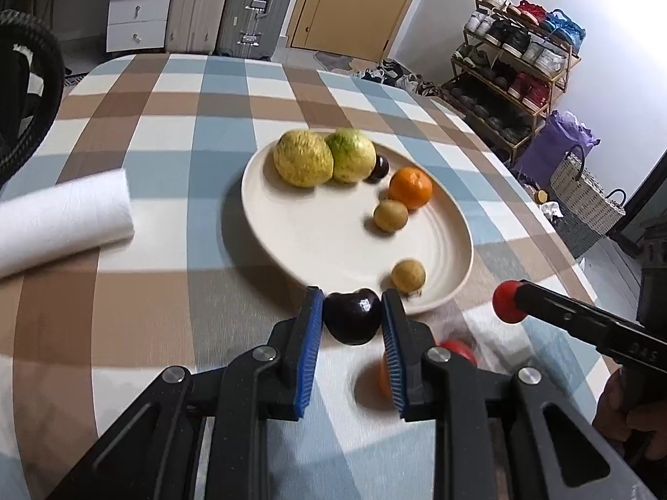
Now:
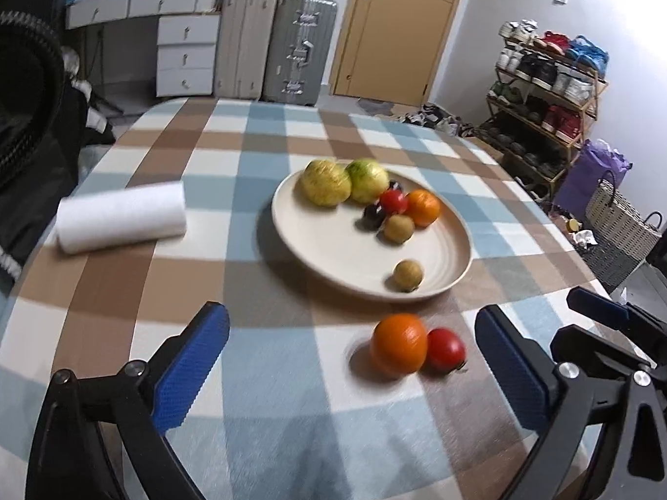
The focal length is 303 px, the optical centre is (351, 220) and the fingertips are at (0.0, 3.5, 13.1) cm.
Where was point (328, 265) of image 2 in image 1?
[312, 268]
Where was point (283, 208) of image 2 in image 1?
[254, 195]
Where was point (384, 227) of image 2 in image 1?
[375, 215]
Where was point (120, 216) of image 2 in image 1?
[54, 223]
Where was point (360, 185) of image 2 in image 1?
[345, 162]
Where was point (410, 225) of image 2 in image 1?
[405, 211]
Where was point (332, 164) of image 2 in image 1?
[311, 136]
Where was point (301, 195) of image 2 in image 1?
[273, 174]
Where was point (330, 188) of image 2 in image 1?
[311, 168]
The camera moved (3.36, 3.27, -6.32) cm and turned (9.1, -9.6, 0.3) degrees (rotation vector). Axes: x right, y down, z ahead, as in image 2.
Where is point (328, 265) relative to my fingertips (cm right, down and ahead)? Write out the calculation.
Same point in image 1: (312, 268)
Lens distortion: small
Without the rotation = (312, 268) rotated by (-9.1, 9.6, -0.3) degrees = (363, 319)
Disparity in y = 319 - 265 = 54 px
Pixels from centre = 319 - 220 = 99 px
Depth = (focal length * move down - pixels from centre * move ahead) / disparity = (303 * 3.27 - 99 * (-6.32)) / 54 = (990.81 - (-625.68)) / 54 = 1616.49 / 54 = 29.9 cm
Right of the camera = (x - centre x) * depth / focal length = (328 - 351) * 29.9 / 303 = -2.3 cm
Down from the camera = (y - centre y) * depth / focal length = (265 - 220) * 29.9 / 303 = 4.4 cm
Offset = (right, down, depth) - fingertips = (-2.3, 4.4, 29.9) - (0.0, 3.5, 13.1) = (-2.3, 0.9, 16.8) cm
Would the fingertips close on that exact spot? no
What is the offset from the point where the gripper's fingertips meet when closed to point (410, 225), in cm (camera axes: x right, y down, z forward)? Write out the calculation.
Same point in image 1: (405, 211)
Lens distortion: small
Without the rotation = (405, 211) rotated by (-9.1, 9.6, -0.3) degrees = (460, 260)
Disparity in x = 460 - 410 = 50 px
Pixels from centre = 460 - 351 = 109 px
Depth = (focal length * move right - pixels from centre * move ahead) / disparity = (303 * 3.36 - 109 * (-6.32)) / 50 = (1018.08 - (-688.88)) / 50 = 1706.96 / 50 = 34.1 cm
Right of the camera = (x - centre x) * depth / focal length = (410 - 351) * 34.1 / 303 = 6.6 cm
Down from the camera = (y - centre y) * depth / focal length = (225 - 220) * 34.1 / 303 = 0.6 cm
Offset = (right, down, depth) - fingertips = (6.6, 0.6, 34.1) - (0.0, 3.5, 13.1) = (6.6, -2.9, 21.0) cm
Would the fingertips close on that exact spot? no
